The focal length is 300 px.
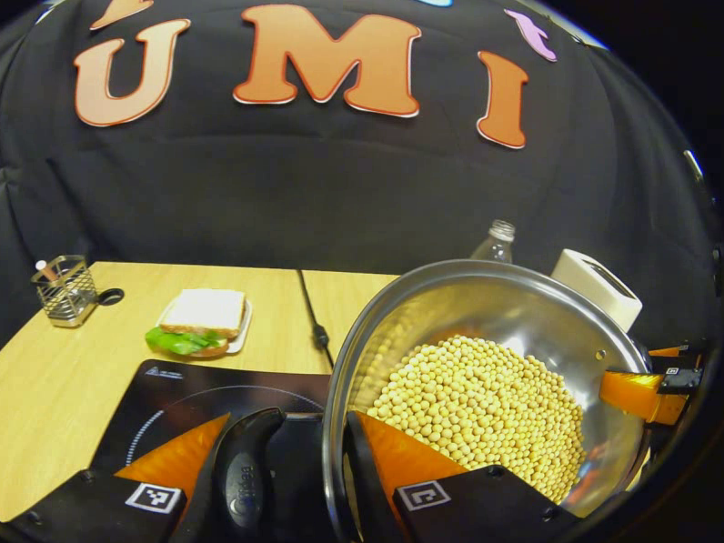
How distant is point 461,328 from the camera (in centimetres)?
26.1

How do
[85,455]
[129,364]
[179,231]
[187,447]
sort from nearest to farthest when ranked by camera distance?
[187,447], [85,455], [129,364], [179,231]

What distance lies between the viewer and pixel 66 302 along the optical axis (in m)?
0.242

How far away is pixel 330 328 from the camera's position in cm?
44.3

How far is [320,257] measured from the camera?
585 mm

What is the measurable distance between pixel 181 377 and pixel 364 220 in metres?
0.435

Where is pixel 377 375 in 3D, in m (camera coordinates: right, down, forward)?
(0.014, 0.085, 0.200)

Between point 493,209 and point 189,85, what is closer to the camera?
point 189,85

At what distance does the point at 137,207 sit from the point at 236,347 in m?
0.400

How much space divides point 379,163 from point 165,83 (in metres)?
0.424

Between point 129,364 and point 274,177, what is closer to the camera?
point 129,364

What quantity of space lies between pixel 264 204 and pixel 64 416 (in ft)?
1.631

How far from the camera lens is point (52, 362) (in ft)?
0.609

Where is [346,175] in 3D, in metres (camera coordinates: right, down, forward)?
(-0.020, -0.191, 0.480)

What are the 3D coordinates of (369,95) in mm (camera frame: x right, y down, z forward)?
(37, -331, 400)

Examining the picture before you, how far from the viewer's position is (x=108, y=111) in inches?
11.81

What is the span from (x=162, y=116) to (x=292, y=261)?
42.5 cm

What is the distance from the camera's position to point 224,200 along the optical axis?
47.1 cm

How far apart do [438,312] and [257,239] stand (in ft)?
1.369

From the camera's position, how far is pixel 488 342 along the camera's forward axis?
0.265m

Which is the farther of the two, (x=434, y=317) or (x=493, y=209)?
(x=493, y=209)

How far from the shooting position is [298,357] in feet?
1.210

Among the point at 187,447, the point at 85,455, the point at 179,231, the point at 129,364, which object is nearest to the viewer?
the point at 187,447
